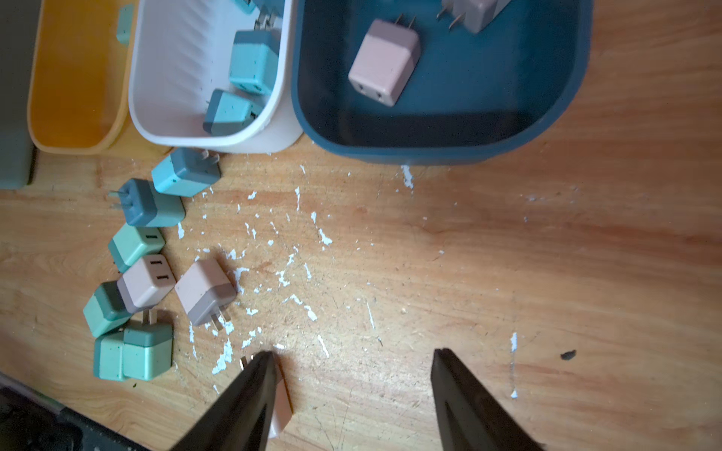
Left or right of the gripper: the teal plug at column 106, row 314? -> left
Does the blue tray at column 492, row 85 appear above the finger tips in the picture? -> yes
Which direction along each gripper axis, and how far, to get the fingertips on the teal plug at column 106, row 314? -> left: 27.1cm, down: 12.1cm, forward: 13.9cm
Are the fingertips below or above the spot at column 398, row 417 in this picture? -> above
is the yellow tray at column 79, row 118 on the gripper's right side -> no
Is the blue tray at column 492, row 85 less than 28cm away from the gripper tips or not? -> yes
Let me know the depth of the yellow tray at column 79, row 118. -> about 31.0cm
